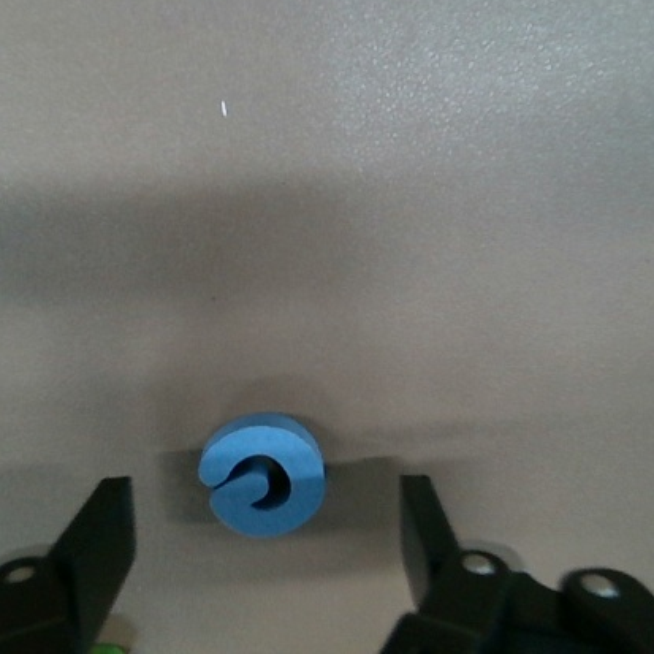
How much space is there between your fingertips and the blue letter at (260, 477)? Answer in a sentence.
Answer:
The blue letter at (260, 477) sits 0.5 in from the gripper's fingertips.
